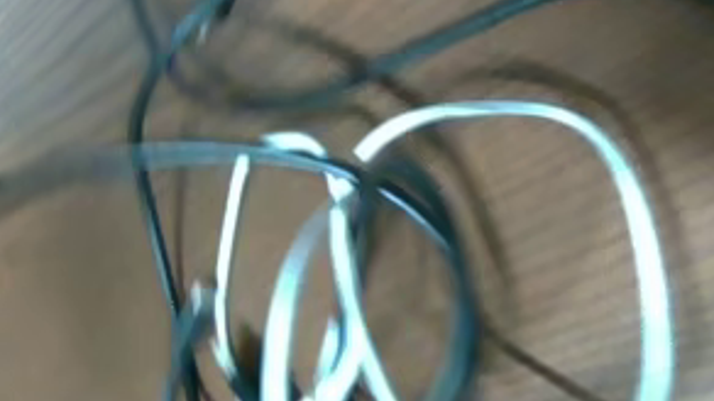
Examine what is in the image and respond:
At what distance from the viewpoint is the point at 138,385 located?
0.318 metres

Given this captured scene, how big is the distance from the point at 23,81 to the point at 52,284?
0.299 feet

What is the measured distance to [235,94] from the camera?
277 mm

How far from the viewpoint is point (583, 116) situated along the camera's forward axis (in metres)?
0.187

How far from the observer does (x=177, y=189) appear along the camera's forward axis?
0.984 ft

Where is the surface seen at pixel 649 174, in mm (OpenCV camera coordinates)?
(67, -6, 175)

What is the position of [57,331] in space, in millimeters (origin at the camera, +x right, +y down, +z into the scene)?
(-127, 57, 360)

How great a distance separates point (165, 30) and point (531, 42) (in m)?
0.157

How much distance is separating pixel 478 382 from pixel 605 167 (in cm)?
6.7

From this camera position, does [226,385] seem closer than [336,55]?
No

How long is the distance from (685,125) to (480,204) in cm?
5.8

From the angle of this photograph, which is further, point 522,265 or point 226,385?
point 226,385

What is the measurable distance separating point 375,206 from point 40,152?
0.644ft

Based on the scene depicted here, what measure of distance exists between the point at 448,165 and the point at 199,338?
0.125m

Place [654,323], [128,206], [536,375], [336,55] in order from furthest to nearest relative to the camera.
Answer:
[128,206], [336,55], [536,375], [654,323]

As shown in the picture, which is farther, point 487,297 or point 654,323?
point 487,297

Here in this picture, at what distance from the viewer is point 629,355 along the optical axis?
0.583 feet

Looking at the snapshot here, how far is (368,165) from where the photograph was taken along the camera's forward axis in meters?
0.236

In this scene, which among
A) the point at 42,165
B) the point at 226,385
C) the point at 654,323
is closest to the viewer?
the point at 654,323

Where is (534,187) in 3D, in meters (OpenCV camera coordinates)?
(0.045, -0.003, 0.196)

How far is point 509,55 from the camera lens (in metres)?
0.202

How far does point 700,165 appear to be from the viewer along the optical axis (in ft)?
0.548

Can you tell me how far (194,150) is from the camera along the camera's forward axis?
29.3cm
